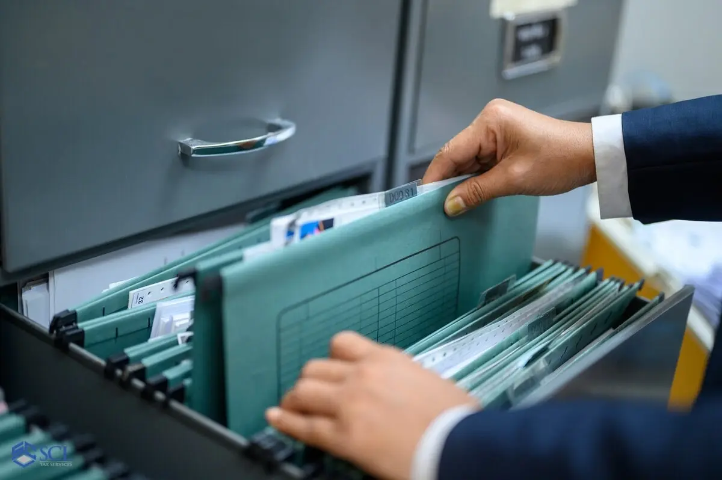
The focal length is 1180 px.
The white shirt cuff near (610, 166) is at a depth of 922 mm.
